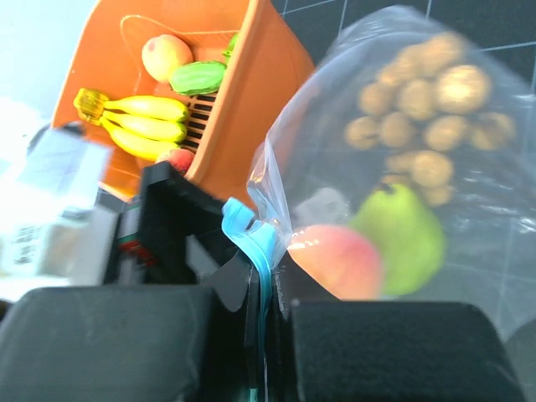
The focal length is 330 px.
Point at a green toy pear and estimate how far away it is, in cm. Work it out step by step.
Pixel: (403, 239)
Opposite edges: (377, 190), (423, 284)
Apparent span = √((423 - 377)² + (284 - 190)²) = 105 px
Real span ≈ 8.7 cm
Distance = focal length · real span / apparent span = 330 · 8.7 / 105 = 27.3 cm
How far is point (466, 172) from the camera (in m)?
0.28
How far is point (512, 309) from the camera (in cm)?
26.8
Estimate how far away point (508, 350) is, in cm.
27.0
